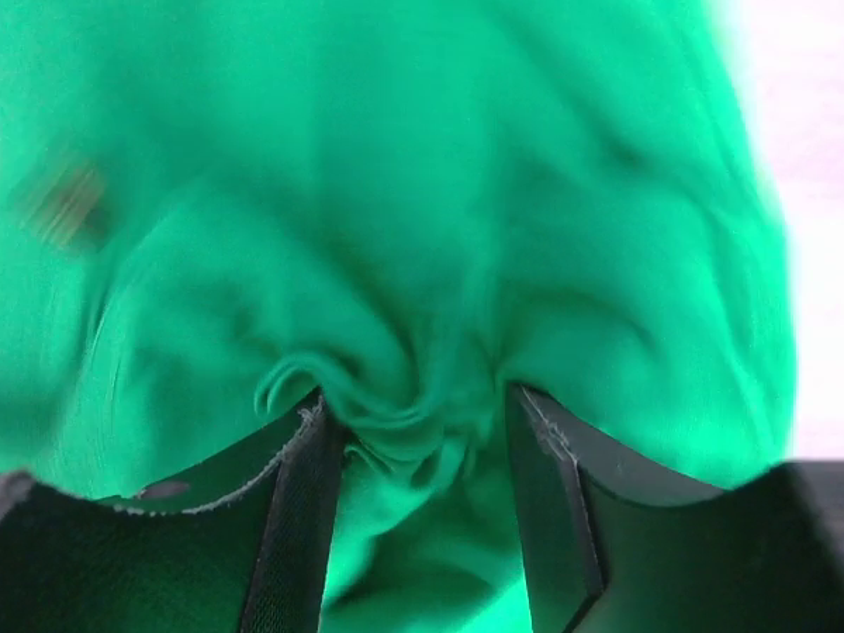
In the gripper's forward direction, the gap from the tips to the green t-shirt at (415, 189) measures 29 mm.
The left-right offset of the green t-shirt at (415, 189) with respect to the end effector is 3 mm to the left.
